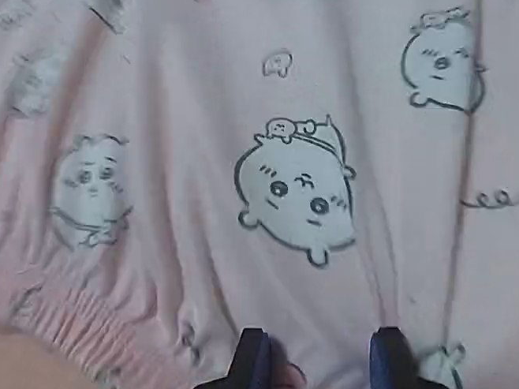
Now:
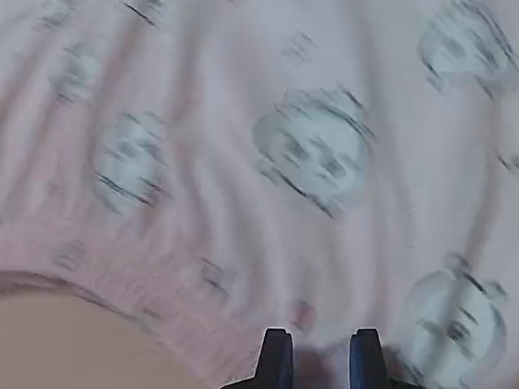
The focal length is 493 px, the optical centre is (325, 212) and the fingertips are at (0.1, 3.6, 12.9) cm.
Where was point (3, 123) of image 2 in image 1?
out of view
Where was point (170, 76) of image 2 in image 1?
[133, 90]
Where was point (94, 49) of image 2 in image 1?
[52, 55]
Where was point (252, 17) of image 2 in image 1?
[221, 21]
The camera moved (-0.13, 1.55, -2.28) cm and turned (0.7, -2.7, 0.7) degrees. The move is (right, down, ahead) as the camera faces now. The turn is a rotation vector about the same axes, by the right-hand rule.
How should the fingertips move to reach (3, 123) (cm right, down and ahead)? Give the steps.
Match in image 1: out of view, so can't triangulate
Estimated depth ~ 21.2 cm
Right of the camera ~ -16.7 cm
Down from the camera ~ -4.6 cm
From the fingertips = (right, down, depth) - fingertips = (-16.7, -4.6, 21.2) - (0.1, 3.6, 12.9) = (-16.8, -8.2, 8.3) cm
Between the fingers? no
